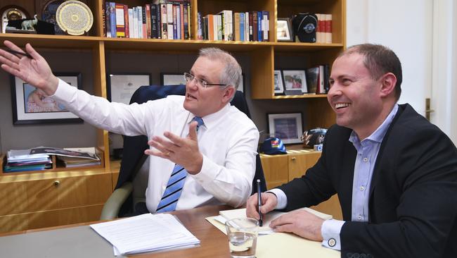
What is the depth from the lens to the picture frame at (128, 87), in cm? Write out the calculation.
Edge pixels: (108, 84), (149, 84)
Actual span parallel to the image plane ≈ 30.8 cm
Apparent span = 149 - 108 = 41 px
Focal length ≈ 380 px
Distance from the camera = focal length * actual span / apparent span = 380 * 30.8 / 41 = 285.5 cm
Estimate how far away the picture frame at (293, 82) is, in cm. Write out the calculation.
Edge pixels: (283, 81), (306, 81)
Actual span parallel to the image plane ≈ 19.8 cm
Apparent span = 306 - 283 = 23 px
Distance from the camera = focal length * actual span / apparent span = 380 * 19.8 / 23 = 327.1 cm
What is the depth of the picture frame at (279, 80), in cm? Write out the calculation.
Edge pixels: (279, 69), (279, 94)
Actual span parallel to the image plane ≈ 20.2 cm
Apparent span = 94 - 69 = 25 px
Distance from the camera = focal length * actual span / apparent span = 380 * 20.2 / 25 = 307.0 cm
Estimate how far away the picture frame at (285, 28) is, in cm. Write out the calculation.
Edge pixels: (284, 18), (284, 41)
Actual span parallel to the image plane ≈ 18.5 cm
Apparent span = 41 - 18 = 23 px
Distance from the camera = focal length * actual span / apparent span = 380 * 18.5 / 23 = 305.7 cm
